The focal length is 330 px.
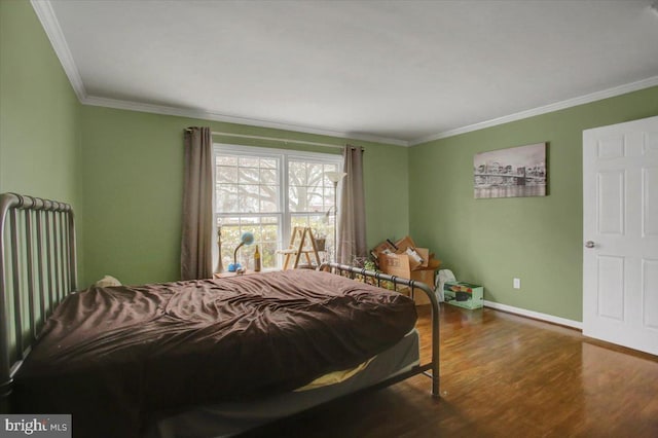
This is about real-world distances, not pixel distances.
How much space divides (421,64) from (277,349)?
89.0 inches

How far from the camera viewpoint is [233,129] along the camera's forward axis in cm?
387

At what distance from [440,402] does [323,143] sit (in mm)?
3364

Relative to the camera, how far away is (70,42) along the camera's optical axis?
7.11ft

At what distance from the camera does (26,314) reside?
1561 mm

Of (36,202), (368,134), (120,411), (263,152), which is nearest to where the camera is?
(120,411)

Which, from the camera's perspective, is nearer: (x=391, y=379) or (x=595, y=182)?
(x=391, y=379)

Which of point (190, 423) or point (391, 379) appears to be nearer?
point (190, 423)

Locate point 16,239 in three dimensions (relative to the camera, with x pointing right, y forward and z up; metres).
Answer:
(-1.25, 1.32, -0.08)

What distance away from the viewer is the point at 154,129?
343cm

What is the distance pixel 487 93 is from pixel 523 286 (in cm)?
227

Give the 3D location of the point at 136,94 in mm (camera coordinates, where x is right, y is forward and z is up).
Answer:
(-1794, 3072, 1163)

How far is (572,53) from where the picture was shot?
2.38 metres

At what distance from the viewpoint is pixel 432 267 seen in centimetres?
452

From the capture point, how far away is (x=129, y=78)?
273 cm

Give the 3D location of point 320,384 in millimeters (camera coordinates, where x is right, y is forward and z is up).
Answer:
(-45, 1717, -858)

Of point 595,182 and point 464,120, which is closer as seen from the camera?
point 595,182

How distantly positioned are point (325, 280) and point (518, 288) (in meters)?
2.67

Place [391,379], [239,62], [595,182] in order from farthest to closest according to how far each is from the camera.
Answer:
[595,182]
[239,62]
[391,379]

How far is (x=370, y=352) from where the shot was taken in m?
1.89

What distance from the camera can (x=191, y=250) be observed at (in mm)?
3492

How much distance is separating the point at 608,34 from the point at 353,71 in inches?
66.5

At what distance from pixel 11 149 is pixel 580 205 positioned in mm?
4429
